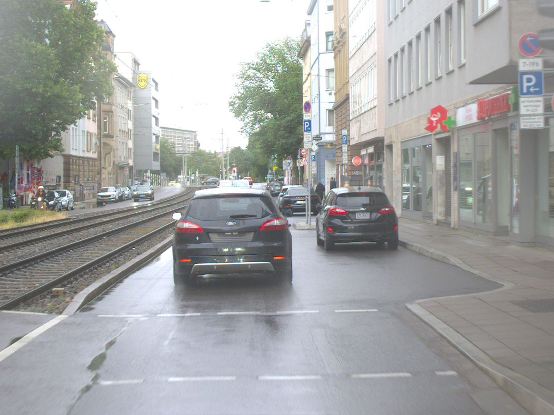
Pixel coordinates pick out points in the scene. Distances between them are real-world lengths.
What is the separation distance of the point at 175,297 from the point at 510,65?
885 centimetres

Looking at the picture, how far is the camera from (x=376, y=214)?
26.9 meters

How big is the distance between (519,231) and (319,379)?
20.4m

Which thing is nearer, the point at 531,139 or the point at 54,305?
the point at 54,305

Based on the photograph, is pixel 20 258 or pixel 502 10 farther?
pixel 20 258

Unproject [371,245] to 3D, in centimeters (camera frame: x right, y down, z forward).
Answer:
(220, 89, 2775)

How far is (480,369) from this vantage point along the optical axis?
9.41 metres

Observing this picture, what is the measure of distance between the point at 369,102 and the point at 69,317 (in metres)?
47.5

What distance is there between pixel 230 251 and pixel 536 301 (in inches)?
191

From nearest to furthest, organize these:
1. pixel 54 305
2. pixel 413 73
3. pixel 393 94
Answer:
pixel 54 305, pixel 413 73, pixel 393 94

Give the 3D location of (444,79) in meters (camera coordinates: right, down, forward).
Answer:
(5.35, -4.09, 38.12)

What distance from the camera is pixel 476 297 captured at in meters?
14.6

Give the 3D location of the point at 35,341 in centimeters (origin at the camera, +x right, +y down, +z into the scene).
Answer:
(-230, 127, 1130)

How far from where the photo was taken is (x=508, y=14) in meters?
21.6

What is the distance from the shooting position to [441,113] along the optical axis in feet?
126

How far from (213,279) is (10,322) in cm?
452

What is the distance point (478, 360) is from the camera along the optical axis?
979cm

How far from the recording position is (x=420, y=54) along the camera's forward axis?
143ft

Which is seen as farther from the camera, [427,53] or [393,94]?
[393,94]

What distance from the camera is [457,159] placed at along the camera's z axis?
3721 centimetres

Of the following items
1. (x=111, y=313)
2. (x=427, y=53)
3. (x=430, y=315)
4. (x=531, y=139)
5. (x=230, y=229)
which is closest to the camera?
(x=430, y=315)

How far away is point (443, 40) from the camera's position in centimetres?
3811

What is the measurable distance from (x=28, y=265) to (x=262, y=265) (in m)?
7.98
